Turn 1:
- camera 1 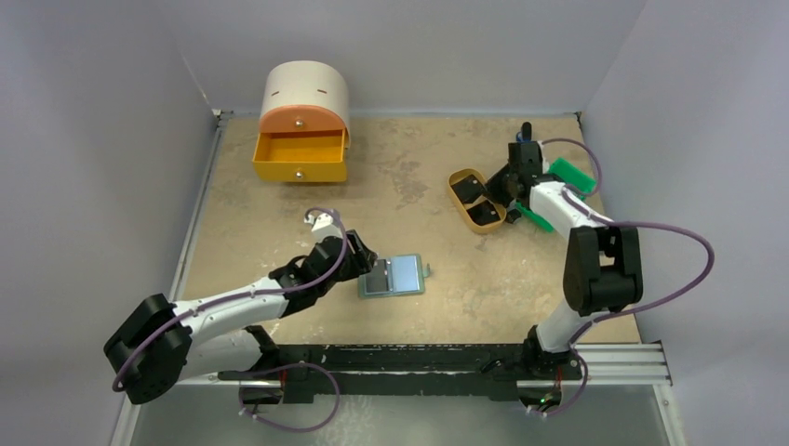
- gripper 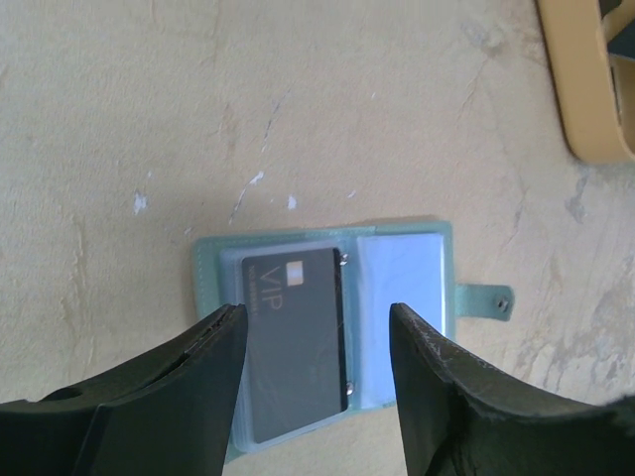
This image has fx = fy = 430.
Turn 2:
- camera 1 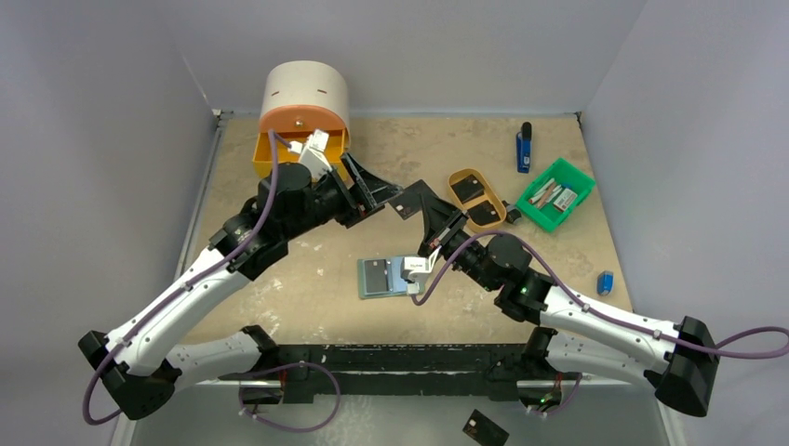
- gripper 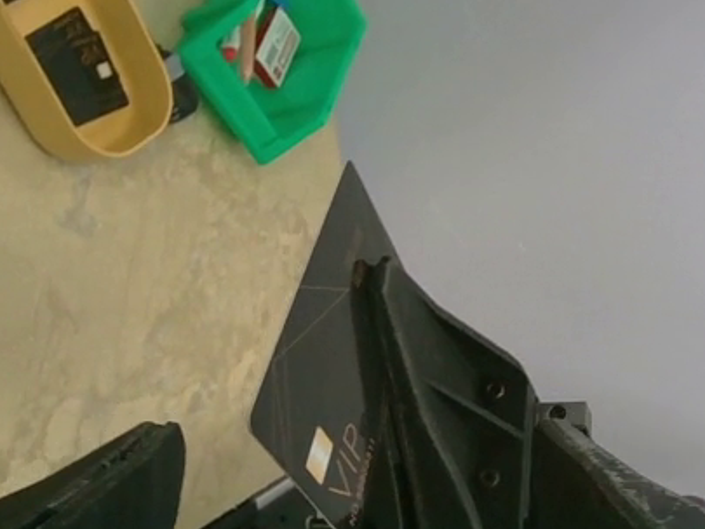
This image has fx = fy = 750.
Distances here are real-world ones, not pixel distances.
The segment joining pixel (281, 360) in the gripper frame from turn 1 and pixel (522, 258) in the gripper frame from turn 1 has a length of 0.211 metres.
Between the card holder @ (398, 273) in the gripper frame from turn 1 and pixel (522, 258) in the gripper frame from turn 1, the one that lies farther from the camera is pixel (522, 258) in the gripper frame from turn 1.
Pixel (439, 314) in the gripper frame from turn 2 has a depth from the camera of 0.223 metres.
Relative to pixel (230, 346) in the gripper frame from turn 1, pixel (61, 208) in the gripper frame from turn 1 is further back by 0.044 metres.
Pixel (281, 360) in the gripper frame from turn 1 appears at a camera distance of 0.198 metres.
